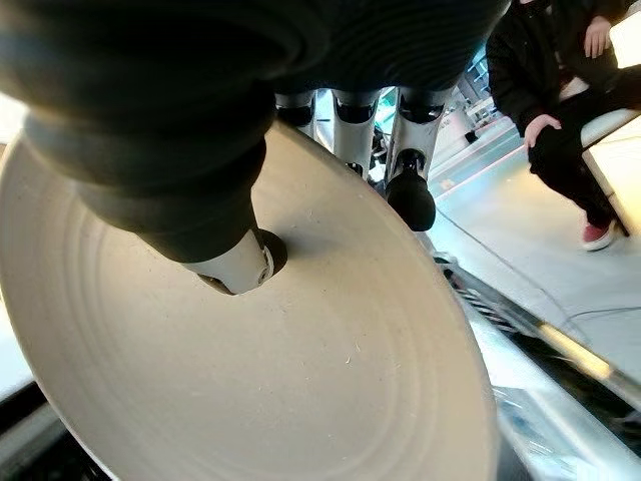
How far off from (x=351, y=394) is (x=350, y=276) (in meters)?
0.057

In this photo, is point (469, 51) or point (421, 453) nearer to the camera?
point (469, 51)

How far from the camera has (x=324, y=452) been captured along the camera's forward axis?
147mm

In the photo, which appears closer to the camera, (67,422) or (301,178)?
(301,178)

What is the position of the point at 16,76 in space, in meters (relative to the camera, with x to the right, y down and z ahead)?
(-0.038, -0.023, 0.041)

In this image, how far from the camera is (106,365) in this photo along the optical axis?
0.568 feet

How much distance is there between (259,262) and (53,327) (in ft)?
0.436

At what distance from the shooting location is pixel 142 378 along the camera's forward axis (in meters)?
0.175

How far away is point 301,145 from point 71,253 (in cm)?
13.0

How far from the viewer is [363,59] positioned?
0.078 metres

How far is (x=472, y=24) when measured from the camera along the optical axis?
71mm

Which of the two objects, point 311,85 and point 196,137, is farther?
point 311,85

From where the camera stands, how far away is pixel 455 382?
105 mm

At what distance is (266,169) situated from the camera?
0.104 metres

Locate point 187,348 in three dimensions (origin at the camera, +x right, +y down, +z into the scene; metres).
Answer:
(-0.062, 0.048, 0.166)

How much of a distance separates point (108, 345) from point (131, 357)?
13 millimetres

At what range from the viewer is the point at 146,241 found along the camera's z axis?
0.230 ft

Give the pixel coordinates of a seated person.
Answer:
[561, 89]
